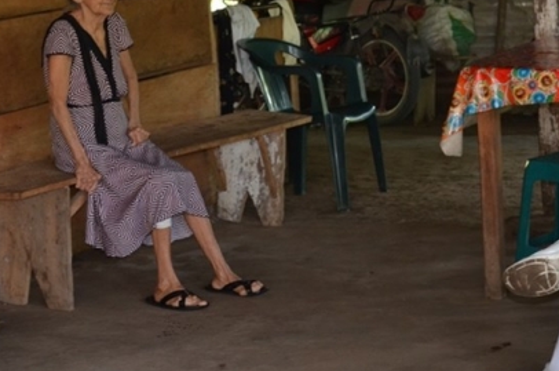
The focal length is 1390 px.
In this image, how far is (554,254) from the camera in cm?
386

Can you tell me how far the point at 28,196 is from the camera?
17.7 ft

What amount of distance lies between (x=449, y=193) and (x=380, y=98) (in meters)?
3.34

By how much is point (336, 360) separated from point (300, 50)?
3.26 metres

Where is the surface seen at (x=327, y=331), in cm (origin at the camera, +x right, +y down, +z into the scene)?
(18, 54, 514)

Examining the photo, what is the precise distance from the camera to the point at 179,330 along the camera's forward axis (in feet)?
17.2

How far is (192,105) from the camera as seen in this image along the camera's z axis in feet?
23.0

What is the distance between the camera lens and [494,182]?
5.30m

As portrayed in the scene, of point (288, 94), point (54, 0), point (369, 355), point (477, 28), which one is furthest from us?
point (477, 28)

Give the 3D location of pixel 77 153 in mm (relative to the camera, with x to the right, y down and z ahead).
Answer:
(-782, -124, 5473)

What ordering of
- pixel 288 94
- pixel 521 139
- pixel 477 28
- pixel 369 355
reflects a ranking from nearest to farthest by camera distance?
pixel 369 355 < pixel 288 94 < pixel 521 139 < pixel 477 28

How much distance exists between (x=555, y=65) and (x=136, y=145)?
70.0 inches

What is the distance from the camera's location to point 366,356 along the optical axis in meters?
4.82

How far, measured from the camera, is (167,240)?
556 centimetres

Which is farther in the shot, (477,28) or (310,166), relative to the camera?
(477,28)

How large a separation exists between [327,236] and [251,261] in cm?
57

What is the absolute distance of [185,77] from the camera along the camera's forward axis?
692 cm

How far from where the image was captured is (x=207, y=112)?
23.3ft

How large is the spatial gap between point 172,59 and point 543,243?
7.05 feet

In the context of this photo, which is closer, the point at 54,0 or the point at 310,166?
the point at 54,0

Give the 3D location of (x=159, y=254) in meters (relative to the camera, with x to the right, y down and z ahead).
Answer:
(-0.48, 0.27, 5.57)

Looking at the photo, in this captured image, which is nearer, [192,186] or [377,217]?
[192,186]

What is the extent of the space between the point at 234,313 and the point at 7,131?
1.28m
